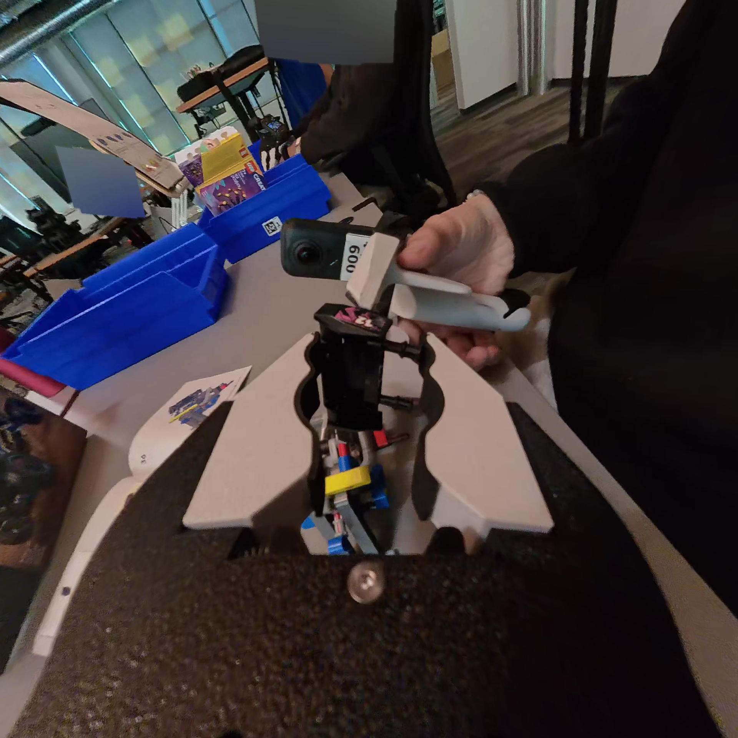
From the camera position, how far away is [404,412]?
0.25 metres

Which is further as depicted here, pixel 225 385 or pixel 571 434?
pixel 225 385

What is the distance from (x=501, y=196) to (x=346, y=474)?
22.3 cm

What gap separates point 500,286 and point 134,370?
54.2 cm

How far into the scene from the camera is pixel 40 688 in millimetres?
43

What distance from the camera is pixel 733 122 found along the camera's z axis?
0.15 meters

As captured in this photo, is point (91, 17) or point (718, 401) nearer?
point (718, 401)

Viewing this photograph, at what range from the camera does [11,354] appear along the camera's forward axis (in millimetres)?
448

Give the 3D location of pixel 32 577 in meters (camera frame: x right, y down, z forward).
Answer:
(-0.291, 0.181, 0.268)

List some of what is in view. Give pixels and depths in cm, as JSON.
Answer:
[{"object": "grey table", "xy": [259, 299], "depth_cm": 48.9}, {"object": "instruction sheet", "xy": [200, 399], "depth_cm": 35.3}, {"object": "black sleeve", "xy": [599, 200], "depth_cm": 23.7}]

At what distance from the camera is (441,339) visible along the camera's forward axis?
22.6 centimetres

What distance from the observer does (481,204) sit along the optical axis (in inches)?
8.80

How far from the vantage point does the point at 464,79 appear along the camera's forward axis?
3.10 meters

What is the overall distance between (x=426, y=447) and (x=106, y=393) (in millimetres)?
578

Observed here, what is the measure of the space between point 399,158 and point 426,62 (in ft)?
0.75

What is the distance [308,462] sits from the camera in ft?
0.24

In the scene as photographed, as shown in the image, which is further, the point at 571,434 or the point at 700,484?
the point at 571,434

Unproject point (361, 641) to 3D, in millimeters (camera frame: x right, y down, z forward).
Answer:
(-1, 38, 44)
